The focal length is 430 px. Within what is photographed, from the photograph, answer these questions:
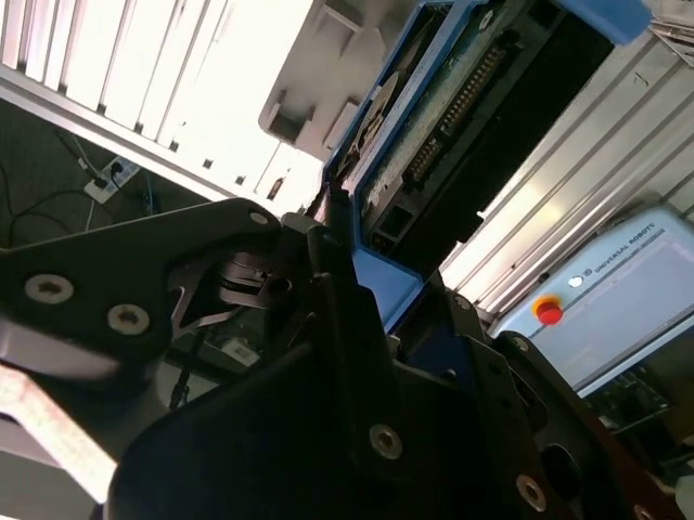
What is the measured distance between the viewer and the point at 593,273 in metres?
0.523

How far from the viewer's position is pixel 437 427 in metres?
0.079

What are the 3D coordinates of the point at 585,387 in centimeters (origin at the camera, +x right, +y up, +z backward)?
(36.9, -19.9, -65.5)

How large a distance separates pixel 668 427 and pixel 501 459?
7.958 ft

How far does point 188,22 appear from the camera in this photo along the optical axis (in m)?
0.405

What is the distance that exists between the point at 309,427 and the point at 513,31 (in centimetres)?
9.6

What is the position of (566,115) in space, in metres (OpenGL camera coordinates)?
(0.234, 0.151, -0.451)

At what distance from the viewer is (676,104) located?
443 mm

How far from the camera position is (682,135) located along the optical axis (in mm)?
462

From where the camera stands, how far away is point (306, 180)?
1.638ft

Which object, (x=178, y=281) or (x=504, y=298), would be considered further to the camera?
(x=504, y=298)

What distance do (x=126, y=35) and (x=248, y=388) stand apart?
18.11 inches

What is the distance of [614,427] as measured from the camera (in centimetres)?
195.6

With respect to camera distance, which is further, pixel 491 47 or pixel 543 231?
pixel 543 231

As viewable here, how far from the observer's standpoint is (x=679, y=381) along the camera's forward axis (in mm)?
1888

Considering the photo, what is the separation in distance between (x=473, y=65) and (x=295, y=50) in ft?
1.157

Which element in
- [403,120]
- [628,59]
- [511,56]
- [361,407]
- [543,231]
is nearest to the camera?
[361,407]

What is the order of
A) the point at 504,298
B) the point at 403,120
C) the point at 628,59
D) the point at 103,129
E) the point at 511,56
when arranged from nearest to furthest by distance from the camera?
the point at 511,56 → the point at 403,120 → the point at 628,59 → the point at 103,129 → the point at 504,298

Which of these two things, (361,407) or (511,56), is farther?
(511,56)

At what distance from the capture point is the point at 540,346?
60.1 cm

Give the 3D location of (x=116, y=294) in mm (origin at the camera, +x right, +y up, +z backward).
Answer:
(-37, -6, -70)

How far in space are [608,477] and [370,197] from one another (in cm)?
9.3

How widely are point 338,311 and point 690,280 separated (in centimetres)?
63.3
